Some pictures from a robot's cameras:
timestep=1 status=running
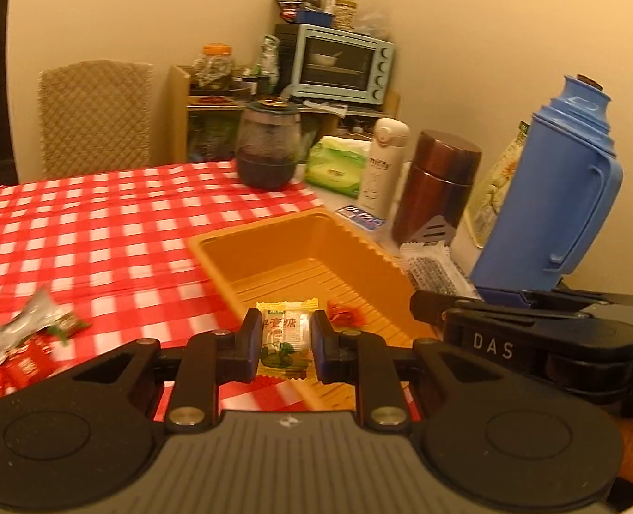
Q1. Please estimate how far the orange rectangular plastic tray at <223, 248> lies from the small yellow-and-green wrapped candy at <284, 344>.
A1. 28.9 cm

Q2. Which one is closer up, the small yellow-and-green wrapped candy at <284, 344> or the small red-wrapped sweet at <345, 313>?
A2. the small yellow-and-green wrapped candy

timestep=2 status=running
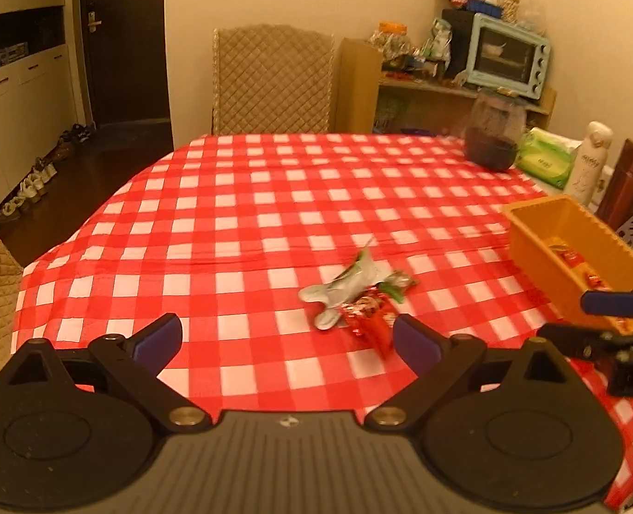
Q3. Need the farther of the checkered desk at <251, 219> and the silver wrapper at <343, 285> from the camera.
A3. the checkered desk

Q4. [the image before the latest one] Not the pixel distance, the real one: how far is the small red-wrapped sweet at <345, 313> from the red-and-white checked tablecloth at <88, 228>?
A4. 40.1 cm

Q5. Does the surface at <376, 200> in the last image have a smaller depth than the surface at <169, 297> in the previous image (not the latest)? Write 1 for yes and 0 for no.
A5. 0

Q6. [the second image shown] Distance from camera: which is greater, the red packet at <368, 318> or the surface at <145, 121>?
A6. the surface at <145, 121>

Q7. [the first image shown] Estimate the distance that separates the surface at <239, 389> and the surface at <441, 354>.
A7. 26.1 cm

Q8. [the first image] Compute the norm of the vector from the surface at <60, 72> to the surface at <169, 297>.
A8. 103.5 cm

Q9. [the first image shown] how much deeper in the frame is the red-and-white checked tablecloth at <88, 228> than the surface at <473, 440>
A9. 39.7 cm

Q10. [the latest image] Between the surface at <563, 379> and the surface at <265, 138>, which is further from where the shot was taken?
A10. the surface at <265, 138>

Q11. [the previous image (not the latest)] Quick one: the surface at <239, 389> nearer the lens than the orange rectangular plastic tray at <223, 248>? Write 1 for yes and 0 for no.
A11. 1

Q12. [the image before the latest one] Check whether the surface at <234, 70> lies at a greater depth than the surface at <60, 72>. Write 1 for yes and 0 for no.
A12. 1

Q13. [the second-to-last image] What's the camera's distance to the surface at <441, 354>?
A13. 9.0 cm

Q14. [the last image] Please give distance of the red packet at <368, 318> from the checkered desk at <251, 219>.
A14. 21.4 cm

